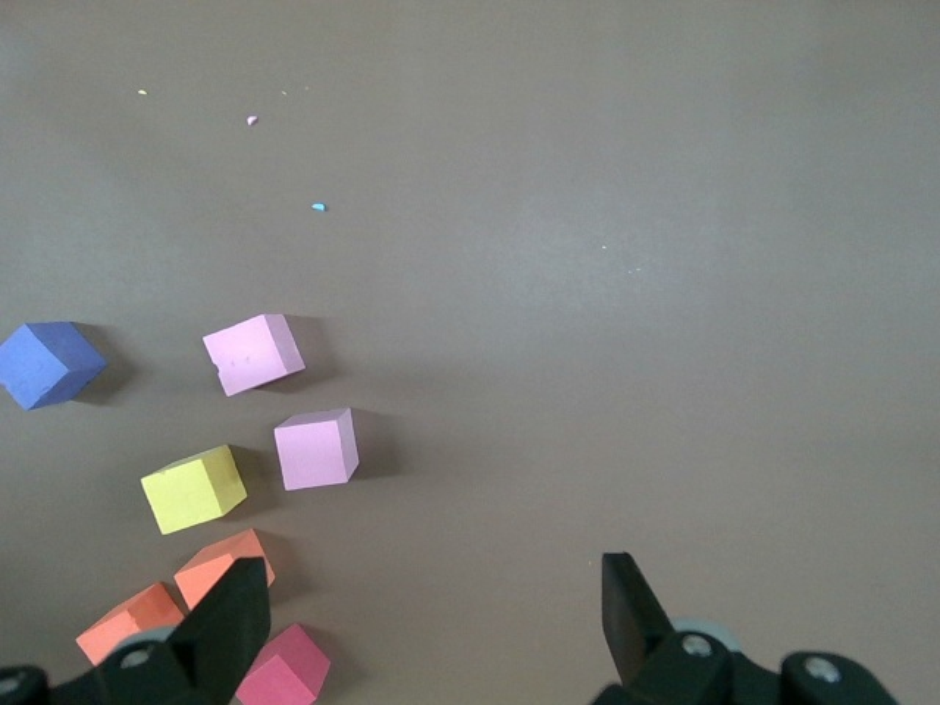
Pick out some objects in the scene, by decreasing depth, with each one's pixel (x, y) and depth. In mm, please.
orange cube: [152, 608]; 570 mm
pink cube: [290, 670]; 547 mm
orange cube: [199, 575]; 539 mm
yellow cube: [204, 486]; 534 mm
blue cube: [41, 364]; 525 mm
light purple cube: [316, 448]; 524 mm
pink cube: [257, 351]; 522 mm

